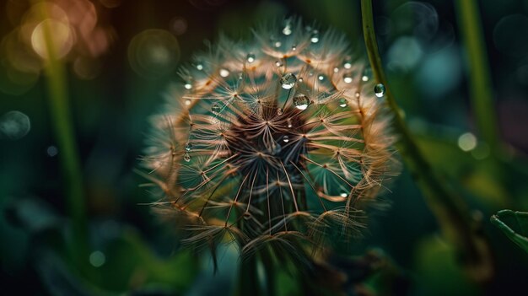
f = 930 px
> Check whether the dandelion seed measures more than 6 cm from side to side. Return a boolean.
False
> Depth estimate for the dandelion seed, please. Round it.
Looking through the camera, the dandelion seed is about 16 cm away.
